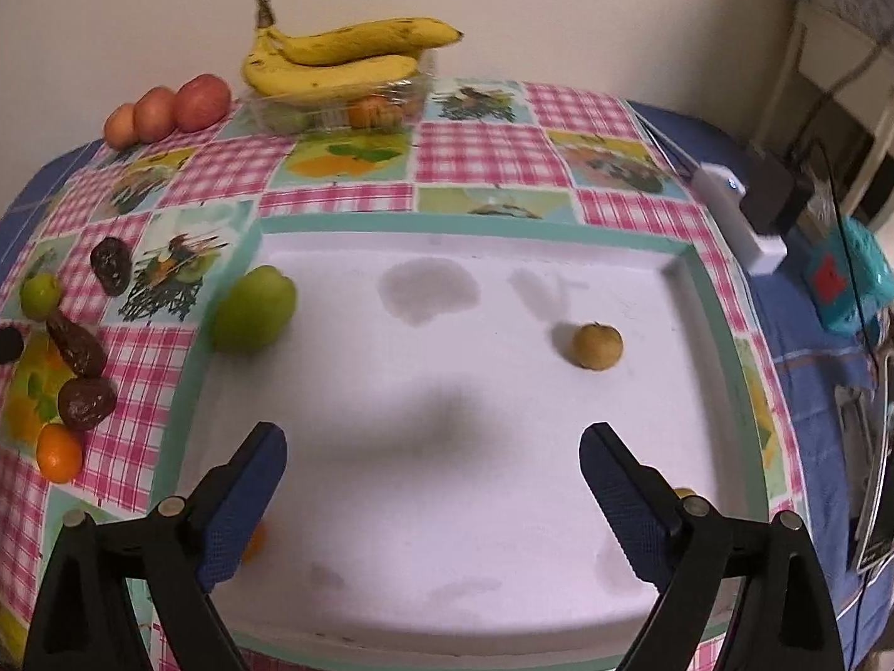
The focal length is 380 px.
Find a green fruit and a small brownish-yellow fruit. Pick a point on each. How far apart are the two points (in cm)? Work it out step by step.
Green fruit: pixel (256, 309), depth ~ 17.7 cm
Small brownish-yellow fruit: pixel (596, 346), depth ~ 17.7 cm
Offset in the image plane ~ 16.9 cm
Depth offset = 17.7 - 17.7 = 0.0 cm
Distance = sqrt(offset in the image plane**2 + depth offset**2) = sqrt(16.9**2 + 0.0**2) = 16.9 cm
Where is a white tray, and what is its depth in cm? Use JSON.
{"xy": [440, 535], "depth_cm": 14.8}
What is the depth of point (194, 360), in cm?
17.0
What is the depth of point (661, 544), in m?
0.059
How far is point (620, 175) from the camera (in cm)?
28.1
